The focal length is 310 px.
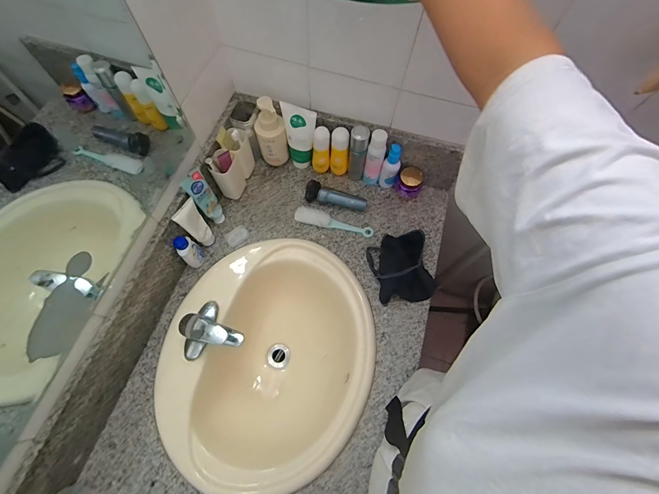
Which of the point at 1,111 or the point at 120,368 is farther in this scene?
the point at 1,111

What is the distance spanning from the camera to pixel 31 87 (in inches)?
40.57

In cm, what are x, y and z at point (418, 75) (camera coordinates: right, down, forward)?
(17.3, -33.6, 61.1)

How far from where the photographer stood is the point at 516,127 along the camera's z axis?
0.254 m

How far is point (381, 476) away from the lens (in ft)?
1.556

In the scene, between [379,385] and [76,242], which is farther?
[76,242]

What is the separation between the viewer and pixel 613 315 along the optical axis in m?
0.179

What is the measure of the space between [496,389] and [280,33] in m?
0.701

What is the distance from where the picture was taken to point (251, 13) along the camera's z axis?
607 mm

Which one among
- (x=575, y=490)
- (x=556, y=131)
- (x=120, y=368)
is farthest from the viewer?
(x=120, y=368)

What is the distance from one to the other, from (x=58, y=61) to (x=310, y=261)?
0.868 metres

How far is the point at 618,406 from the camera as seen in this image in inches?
6.69

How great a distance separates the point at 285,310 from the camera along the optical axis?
2.656 feet

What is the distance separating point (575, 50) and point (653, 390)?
1.817 ft

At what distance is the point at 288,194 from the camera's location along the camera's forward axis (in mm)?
846

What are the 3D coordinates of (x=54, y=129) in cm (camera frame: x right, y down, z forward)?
(-78.0, -33.4, 88.8)

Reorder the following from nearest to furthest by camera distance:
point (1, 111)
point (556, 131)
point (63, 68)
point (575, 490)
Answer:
point (575, 490)
point (556, 131)
point (63, 68)
point (1, 111)

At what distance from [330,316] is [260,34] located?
641 mm

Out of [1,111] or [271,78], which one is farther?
[1,111]

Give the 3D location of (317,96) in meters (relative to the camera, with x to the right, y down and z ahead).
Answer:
(-0.027, -0.350, 0.726)

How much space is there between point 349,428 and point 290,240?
0.435 metres

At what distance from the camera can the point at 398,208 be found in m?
0.826

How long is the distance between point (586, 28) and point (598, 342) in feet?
1.713
